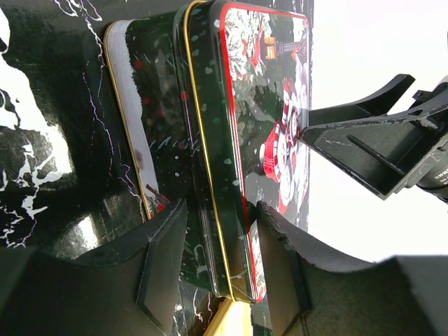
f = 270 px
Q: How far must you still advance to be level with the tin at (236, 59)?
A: about 3.2 centimetres
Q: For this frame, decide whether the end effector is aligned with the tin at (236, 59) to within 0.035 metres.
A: no
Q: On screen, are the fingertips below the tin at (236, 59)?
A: yes
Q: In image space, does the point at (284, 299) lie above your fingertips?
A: no
